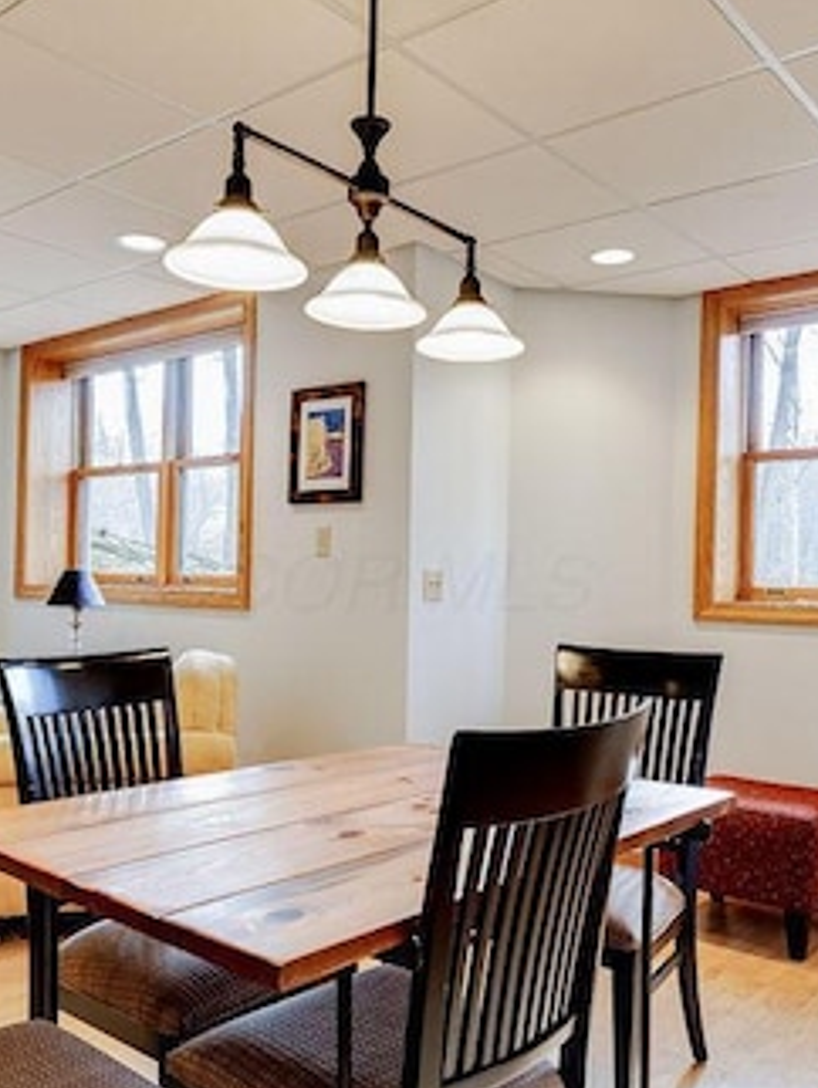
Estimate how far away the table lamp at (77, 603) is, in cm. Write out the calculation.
Opposite edges: (73, 566), (75, 653)
Actual size ~ 40.0 cm
Apparent size = sqrt((75 - 73)**2 + (653 - 566)**2) = 87 px
Focal length ~ 1010 px
Depth = focal length * actual size / apparent size = 1010 * 40.0 / 87 = 464.4 cm
